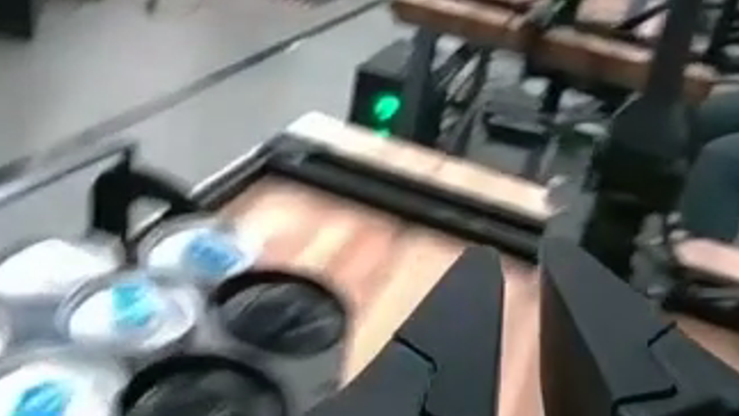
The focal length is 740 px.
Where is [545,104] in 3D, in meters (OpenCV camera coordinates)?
(0.725, -0.428, 2.980)

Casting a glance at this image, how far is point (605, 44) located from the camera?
64.67 inches

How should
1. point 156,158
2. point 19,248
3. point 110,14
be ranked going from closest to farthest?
point 19,248
point 156,158
point 110,14

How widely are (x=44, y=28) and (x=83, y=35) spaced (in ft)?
0.566

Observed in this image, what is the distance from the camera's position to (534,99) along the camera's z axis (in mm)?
2967

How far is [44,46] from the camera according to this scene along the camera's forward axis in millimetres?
3367

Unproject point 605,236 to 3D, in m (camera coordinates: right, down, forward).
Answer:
(0.228, 0.028, 0.705)

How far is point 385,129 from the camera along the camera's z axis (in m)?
2.313

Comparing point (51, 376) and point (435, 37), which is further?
point (435, 37)

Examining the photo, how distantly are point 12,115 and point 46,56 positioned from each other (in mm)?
640

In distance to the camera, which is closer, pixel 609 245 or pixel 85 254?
pixel 85 254

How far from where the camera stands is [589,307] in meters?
0.080

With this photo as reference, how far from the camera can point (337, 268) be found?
68.5 cm

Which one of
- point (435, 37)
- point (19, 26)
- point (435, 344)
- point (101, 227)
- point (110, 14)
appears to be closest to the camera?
point (435, 344)

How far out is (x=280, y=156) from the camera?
824 mm

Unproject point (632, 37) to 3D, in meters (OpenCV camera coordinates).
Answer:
(0.629, -0.407, 1.702)

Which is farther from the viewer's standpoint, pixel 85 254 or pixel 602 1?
pixel 602 1

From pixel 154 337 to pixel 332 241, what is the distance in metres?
0.427

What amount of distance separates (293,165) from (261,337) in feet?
1.788

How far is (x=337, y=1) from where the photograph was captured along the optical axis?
4814mm

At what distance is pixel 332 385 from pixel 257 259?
0.092 meters

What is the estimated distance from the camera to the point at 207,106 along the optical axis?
3123 mm
